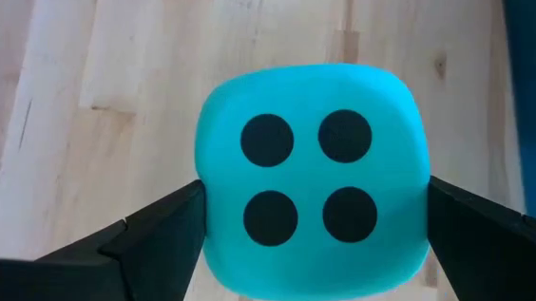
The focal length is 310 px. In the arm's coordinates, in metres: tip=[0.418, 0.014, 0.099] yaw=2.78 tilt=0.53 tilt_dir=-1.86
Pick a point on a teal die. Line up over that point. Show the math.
Teal die: at (312, 201)
Spot straight below the gripper: (321, 194)
Offset right in the picture ≈ -0.004 m
Offset up in the picture ≈ -0.001 m
Picture right, in the arm's axes = (cos(yaw), sin(yaw)) = (cos(2.78), sin(2.78)) = (-0.935, 0.354)
Picture up, in the arm's axes = (-sin(yaw), cos(yaw)) = (-0.354, -0.935)
Move = offset right · picture right + offset up · picture up = -0.004 · (-0.935, 0.354) + (-0.001) · (-0.354, -0.935) = (0.004, 0.000) m
New position = tip + move = (0.418, 0.014) + (0.004, 0.000) = (0.422, 0.014) m
Distance to move = √(0.004² + 0.000²) = 0.004 m
Already lined up (within 0.02 m)? 0.004 < 0.02, so yes
